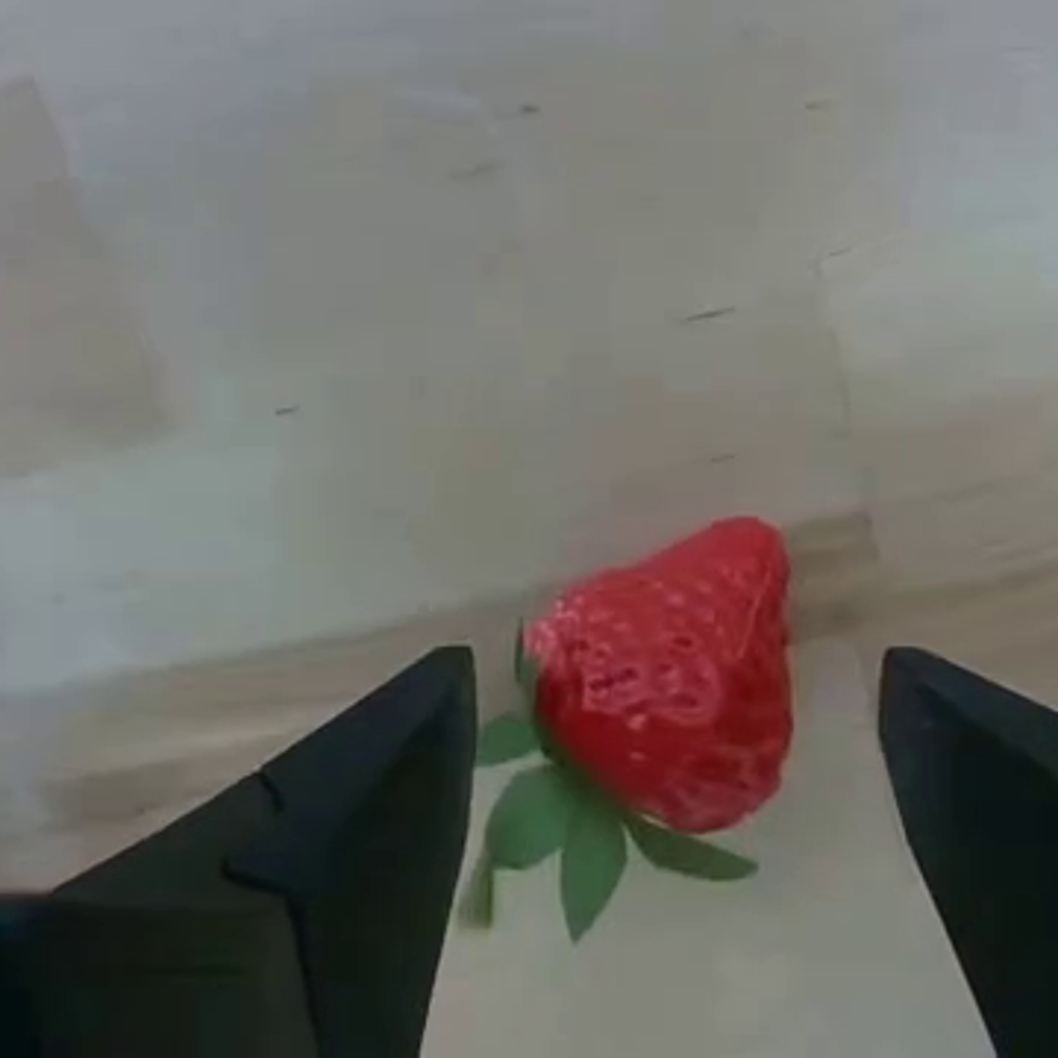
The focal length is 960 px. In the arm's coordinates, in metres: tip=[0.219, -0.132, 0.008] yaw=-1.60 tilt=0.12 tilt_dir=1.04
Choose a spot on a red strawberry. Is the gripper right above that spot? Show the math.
Red strawberry: at (659, 642)
Going straight down, the gripper lands at: (705, 687)
Gap right in the image ≈ -0.005 m
Gap up in the image ≈ 0.008 m
Image right, in the arm's axes = (cos(yaw), sin(yaw)) = (cos(-1.60), sin(-1.60)) = (-0.029, -1.000)
Image up, in the arm's axes = (-sin(yaw), cos(yaw)) = (1.000, -0.029)
Move = gap right * image right + gap up * image up = -0.005 * (-0.029, -1.000) + 0.008 * (1.000, -0.029) = (0.008, 0.005) m
Goal = tip + move = (0.219, -0.132) + (0.008, 0.005) = (0.227, -0.127) m
Length of the move = sqrt(0.008^2 + 0.005^2) = 0.009 m
Lined up (within 0.02 m)? 0.009 < 0.02, so yes
